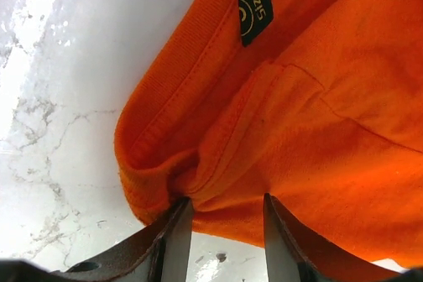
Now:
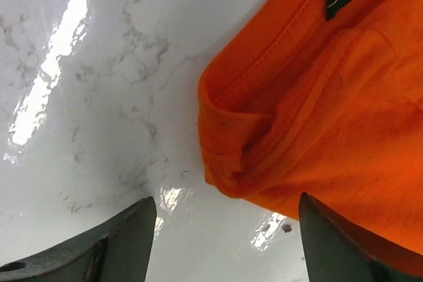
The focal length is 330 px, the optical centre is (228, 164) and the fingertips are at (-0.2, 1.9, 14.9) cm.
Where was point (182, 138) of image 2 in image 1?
[91, 192]
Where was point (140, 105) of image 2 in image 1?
[36, 167]
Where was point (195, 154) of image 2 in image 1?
[108, 204]
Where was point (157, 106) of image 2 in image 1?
[55, 165]
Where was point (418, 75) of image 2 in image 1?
[352, 94]
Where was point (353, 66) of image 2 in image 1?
[275, 106]
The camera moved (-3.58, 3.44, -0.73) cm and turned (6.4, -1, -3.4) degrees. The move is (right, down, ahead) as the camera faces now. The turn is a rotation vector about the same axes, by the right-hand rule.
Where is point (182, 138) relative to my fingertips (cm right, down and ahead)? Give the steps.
Match in image 1: (91, 192)
Lens distortion: small
Without the rotation = (91, 192) rotated by (-6.4, 1, 3.4) degrees = (93, 221)
Parallax in x = 93 - 182 = -89 px
Pixels from centre = 93 - 228 = -135 px
Depth = (focal length · move right - pixels from centre · move ahead) / parallax = (330 · (-3.58) - (-135) · (-0.73)) / (-89) = (-1181.4 - 98.55) / (-89) = -1279.95 / (-89) = 14.4 cm
Right of the camera = (x - centre x) · depth / focal length = (182 - 228) · 14.4 / 330 = -2.0 cm
Down from the camera = (y - centre y) · depth / focal length = (138 - 164) · 14.4 / 330 = -1.1 cm
From the fingertips = (right, down, depth) - fingertips = (-2.0, -1.1, 14.4) - (-0.2, 1.9, 14.9) = (-1.8, -3.0, -0.5) cm
If I closed now, would that point be between the fingertips? no
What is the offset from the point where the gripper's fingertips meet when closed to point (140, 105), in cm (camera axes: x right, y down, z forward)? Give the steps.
Match in image 1: (36, 167)
Lens distortion: small
Without the rotation = (36, 167) rotated by (-6.4, 1, 3.4) degrees = (42, 193)
Parallax in x = 42 - 140 = -98 px
Pixels from centre = 42 - 228 = -186 px
Depth = (focal length · move right - pixels from centre · move ahead) / parallax = (330 · (-3.58) - (-186) · (-0.73)) / (-98) = (-1181.4 - 135.78) / (-98) = -1317.18 / (-98) = 13.4 cm
Right of the camera = (x - centre x) · depth / focal length = (140 - 228) · 13.4 / 330 = -3.6 cm
Down from the camera = (y - centre y) · depth / focal length = (105 - 164) · 13.4 / 330 = -2.4 cm
From the fingertips = (right, down, depth) - fingertips = (-3.6, -2.4, 13.4) - (-0.2, 1.9, 14.9) = (-3.4, -4.3, -1.5) cm
If I closed now, would that point be between the fingertips? no
